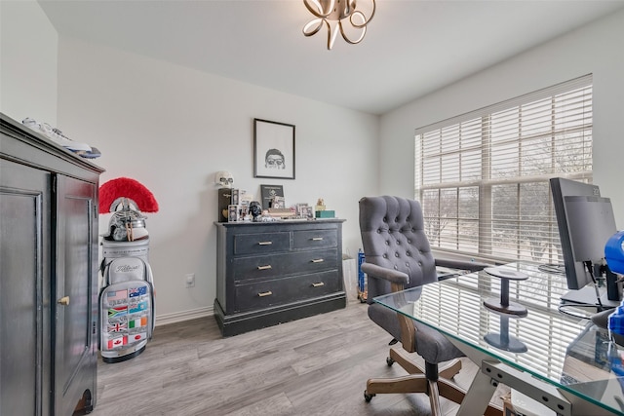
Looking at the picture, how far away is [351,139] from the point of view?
11.5 feet

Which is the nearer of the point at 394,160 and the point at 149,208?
the point at 149,208

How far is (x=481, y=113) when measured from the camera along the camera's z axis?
8.30ft

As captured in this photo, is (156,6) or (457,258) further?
(457,258)

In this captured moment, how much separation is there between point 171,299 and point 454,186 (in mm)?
3261

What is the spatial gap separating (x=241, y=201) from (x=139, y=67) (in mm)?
1526

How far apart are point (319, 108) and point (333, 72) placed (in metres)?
0.71

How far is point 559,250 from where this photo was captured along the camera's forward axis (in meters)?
2.02

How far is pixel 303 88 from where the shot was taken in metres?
2.86

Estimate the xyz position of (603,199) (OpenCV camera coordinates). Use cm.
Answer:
(133, -4, 112)

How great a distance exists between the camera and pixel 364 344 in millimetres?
2004

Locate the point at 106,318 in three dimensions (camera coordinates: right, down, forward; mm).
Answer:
(-1456, 782, 1736)

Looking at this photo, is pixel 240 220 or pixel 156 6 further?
pixel 240 220

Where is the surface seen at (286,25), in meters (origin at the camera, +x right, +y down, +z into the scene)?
(-0.20, -1.39, 1.87)

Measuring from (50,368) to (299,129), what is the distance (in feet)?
9.27

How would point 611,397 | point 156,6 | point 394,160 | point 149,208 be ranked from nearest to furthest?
point 611,397
point 156,6
point 149,208
point 394,160

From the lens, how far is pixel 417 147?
321cm

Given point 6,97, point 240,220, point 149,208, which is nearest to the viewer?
point 6,97

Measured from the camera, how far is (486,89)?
97.2 inches

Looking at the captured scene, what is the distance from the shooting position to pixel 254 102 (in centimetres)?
279

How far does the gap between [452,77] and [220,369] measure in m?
3.43

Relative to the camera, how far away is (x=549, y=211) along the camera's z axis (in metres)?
2.09

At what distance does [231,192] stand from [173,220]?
0.62 meters
